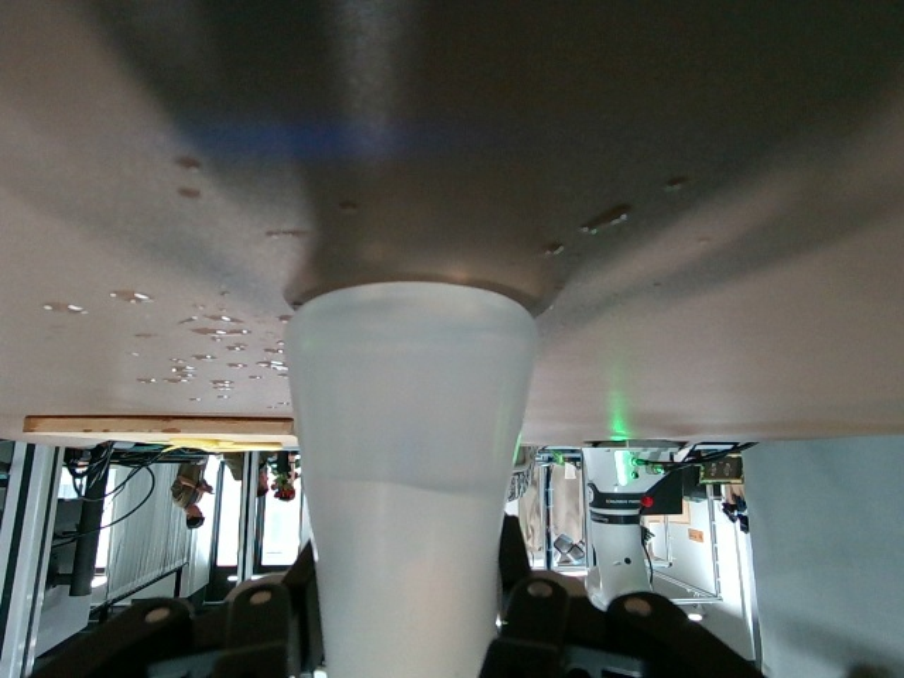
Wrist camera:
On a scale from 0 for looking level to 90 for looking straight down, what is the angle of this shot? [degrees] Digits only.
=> 13
